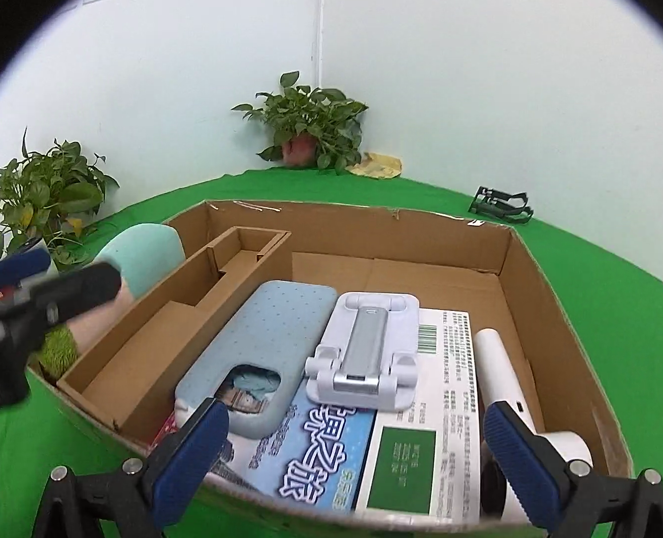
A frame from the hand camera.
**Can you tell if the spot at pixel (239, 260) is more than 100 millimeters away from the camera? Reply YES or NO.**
YES

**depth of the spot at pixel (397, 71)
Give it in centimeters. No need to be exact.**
81 centimeters

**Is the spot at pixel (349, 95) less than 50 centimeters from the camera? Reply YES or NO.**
NO

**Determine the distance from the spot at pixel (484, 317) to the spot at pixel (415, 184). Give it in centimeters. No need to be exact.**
68 centimeters

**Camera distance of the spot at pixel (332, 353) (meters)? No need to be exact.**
0.19 meters

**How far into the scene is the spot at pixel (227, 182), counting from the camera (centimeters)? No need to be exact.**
98 centimeters

